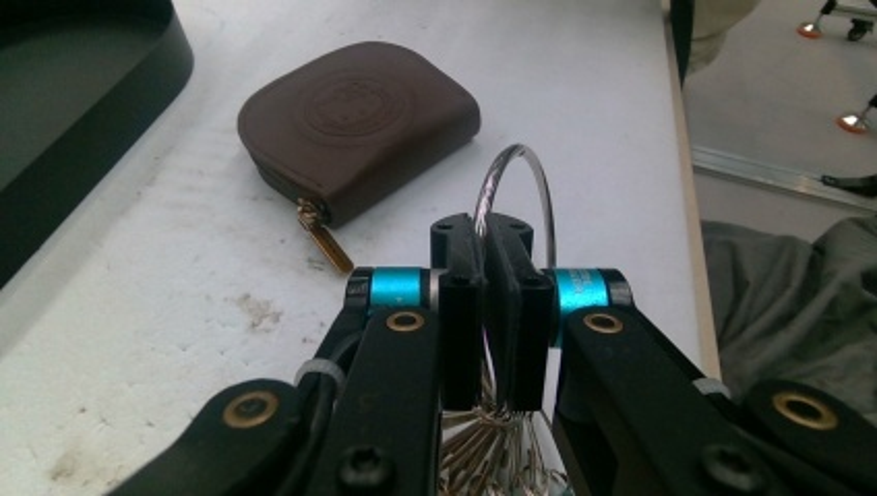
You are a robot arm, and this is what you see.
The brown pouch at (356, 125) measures 10.5 cm across.
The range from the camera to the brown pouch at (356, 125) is 21.2 cm.
